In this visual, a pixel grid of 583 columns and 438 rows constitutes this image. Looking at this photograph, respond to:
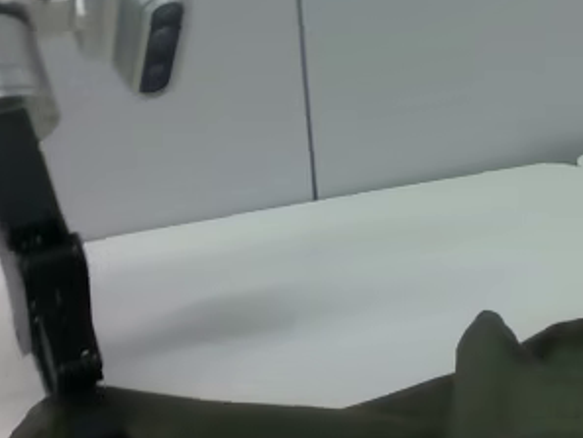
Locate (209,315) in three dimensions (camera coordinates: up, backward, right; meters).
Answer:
(-0.055, -0.698, -0.047)

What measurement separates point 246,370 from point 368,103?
1.099ft

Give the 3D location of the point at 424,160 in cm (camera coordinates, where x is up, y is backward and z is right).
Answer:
(4.6, -92.9, 10.5)

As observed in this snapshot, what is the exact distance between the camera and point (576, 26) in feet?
3.079

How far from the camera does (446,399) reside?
54.2 centimetres

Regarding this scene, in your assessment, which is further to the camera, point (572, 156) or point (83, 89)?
point (572, 156)

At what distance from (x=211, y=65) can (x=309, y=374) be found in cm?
31.7

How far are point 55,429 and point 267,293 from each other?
22.7 cm

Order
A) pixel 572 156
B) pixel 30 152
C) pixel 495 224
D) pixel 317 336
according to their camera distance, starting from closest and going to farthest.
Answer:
1. pixel 30 152
2. pixel 317 336
3. pixel 495 224
4. pixel 572 156

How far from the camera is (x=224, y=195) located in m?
0.884

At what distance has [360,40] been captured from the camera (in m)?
0.883

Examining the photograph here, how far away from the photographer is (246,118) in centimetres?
87.2

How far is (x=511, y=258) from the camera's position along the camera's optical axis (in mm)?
737

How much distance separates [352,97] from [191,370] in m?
0.331

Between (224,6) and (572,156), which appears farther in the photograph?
(572,156)

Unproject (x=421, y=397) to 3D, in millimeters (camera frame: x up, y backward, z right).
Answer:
(-81, -547, 59)

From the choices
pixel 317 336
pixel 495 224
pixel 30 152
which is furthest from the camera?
pixel 495 224

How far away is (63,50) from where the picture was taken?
816mm

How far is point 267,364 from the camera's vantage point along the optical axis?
24.45 inches

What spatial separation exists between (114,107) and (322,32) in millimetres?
161

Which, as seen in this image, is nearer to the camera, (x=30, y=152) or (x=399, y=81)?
(x=30, y=152)

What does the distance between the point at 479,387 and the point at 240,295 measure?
0.706 feet

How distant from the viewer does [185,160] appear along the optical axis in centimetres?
86.7
